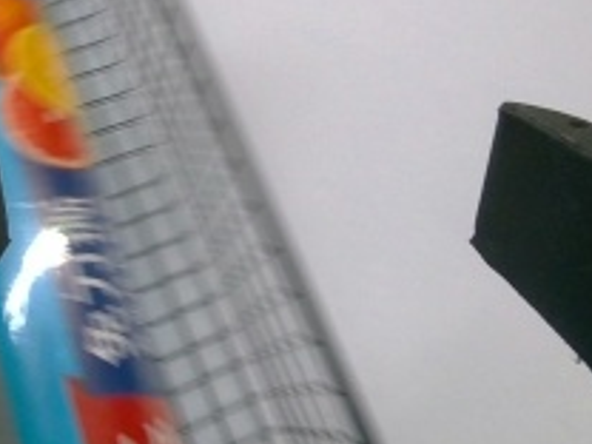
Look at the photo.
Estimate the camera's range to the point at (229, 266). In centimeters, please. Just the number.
24.2
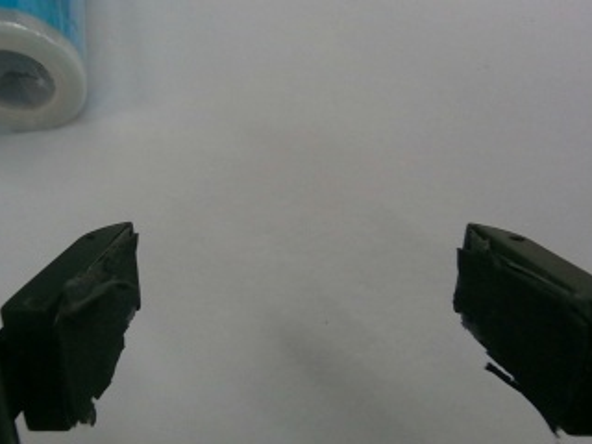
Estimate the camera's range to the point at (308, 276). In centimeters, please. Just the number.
17.3
